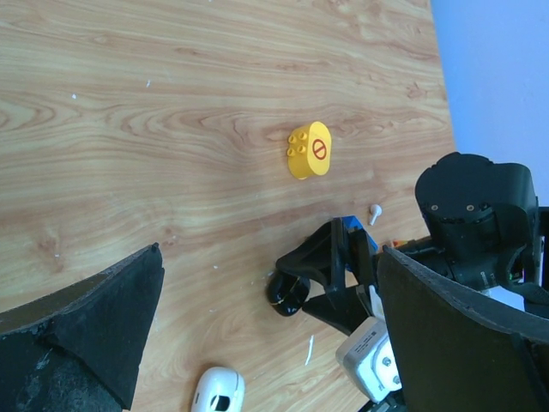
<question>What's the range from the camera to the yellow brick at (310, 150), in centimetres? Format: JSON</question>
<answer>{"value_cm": 41.3}</answer>
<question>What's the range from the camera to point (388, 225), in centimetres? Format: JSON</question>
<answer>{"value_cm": 56.8}</answer>
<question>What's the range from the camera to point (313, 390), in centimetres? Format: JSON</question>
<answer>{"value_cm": 42.1}</answer>
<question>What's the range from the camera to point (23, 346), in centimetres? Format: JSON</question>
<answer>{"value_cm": 6.3}</answer>
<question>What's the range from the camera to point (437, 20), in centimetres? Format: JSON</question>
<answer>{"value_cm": 82.8}</answer>
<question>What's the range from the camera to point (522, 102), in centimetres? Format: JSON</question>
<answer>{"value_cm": 73.9}</answer>
